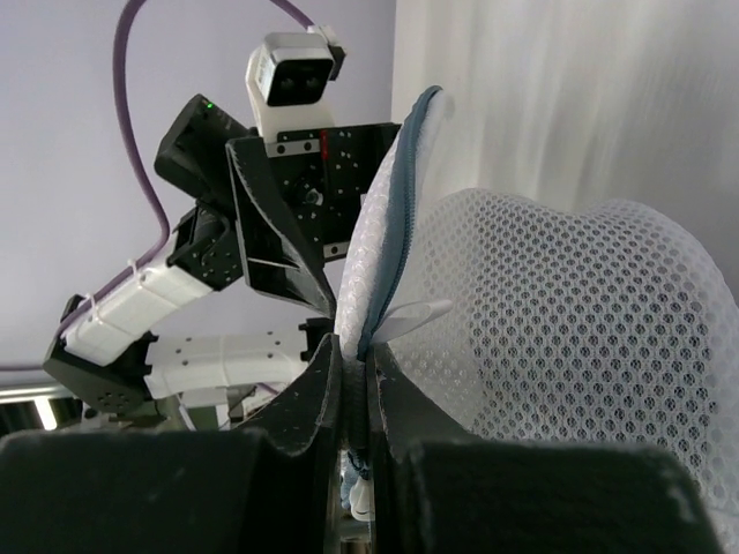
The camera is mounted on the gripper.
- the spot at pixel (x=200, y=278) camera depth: 43.4 centimeters.
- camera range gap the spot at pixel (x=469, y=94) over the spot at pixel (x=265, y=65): 12.6 centimeters.
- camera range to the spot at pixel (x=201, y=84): 69.7 centimeters.
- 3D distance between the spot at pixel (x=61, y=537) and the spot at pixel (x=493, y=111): 38.3 centimeters.
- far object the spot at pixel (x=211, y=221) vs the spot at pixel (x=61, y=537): The spot at pixel (x=211, y=221).
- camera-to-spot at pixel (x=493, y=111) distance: 36.0 centimeters.
